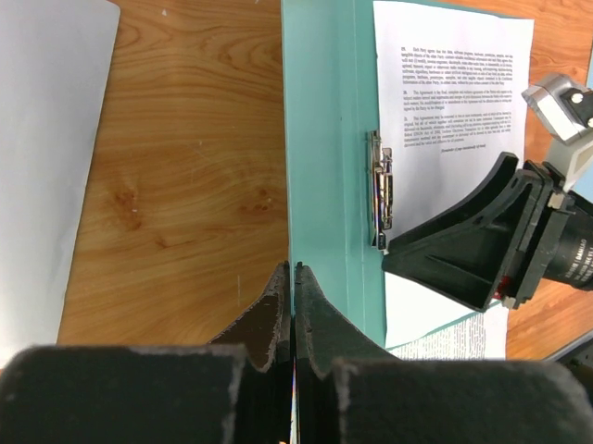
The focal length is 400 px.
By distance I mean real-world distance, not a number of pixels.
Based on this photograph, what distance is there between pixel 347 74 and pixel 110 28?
16.4 centimetres

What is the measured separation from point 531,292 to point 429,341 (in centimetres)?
15.3

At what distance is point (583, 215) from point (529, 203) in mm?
48

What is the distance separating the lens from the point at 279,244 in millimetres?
300

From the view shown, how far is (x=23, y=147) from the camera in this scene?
8.34 inches

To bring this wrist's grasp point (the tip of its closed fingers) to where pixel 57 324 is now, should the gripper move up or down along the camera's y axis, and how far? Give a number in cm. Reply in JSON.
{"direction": "down", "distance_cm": 4.1}

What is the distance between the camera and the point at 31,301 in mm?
223

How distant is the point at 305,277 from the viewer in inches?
4.95

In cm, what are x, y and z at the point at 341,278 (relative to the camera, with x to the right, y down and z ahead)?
(3.7, 4.7, 32.8)

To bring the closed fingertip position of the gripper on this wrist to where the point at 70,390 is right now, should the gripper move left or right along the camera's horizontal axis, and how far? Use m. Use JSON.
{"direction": "left", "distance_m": 0.017}

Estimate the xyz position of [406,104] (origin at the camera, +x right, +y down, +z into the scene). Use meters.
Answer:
(0.094, -0.100, 0.341)

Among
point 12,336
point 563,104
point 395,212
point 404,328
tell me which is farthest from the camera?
point 404,328

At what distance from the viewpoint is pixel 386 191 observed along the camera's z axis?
0.330 m

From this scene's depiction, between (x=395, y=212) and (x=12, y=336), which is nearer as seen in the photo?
(x=12, y=336)

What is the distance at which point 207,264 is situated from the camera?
0.273 meters

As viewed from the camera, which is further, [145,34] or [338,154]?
[338,154]

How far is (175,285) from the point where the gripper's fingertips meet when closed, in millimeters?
141

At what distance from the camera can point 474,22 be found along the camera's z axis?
374mm

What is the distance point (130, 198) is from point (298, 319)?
0.603 ft

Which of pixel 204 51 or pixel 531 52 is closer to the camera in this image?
pixel 204 51

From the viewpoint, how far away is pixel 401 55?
33.2 centimetres

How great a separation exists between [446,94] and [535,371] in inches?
14.78

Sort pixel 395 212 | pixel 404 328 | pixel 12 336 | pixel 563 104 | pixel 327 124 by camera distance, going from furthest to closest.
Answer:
pixel 404 328, pixel 395 212, pixel 327 124, pixel 563 104, pixel 12 336

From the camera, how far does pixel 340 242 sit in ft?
1.058

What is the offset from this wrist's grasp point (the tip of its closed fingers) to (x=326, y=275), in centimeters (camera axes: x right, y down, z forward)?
(2.5, 2.4, 16.9)

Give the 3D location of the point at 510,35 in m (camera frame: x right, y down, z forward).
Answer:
(0.216, -0.189, 0.403)

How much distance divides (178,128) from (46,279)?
11.7 centimetres
